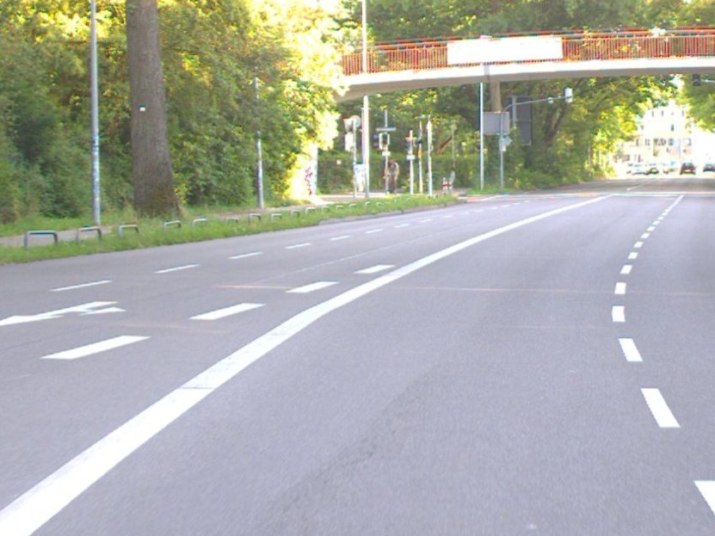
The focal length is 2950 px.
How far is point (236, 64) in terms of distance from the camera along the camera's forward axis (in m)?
78.9

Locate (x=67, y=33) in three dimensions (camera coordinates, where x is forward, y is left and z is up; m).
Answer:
(73.60, 7.23, 5.79)

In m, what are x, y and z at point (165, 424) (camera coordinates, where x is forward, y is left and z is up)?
(17.20, 1.11, -0.90)

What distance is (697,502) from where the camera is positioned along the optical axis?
1351cm

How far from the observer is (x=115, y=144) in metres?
75.4

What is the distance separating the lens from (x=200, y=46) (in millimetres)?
79497

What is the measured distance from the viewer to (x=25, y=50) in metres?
62.1

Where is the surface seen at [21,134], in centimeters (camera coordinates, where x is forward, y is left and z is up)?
(6582, 748, 296)

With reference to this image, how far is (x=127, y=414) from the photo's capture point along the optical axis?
58.6ft

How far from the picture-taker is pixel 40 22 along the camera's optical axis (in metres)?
61.9

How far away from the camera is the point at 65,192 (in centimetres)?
7101

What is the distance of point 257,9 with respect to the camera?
78298 millimetres
